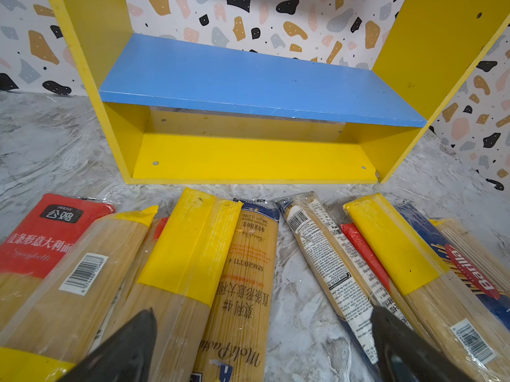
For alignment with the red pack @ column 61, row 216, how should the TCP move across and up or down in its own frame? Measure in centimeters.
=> 24.9 cm to the left and 4.8 cm down
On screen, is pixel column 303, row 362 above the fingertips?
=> no
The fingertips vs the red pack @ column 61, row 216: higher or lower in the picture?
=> lower
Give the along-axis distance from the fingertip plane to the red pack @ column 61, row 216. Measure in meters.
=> 0.172 m
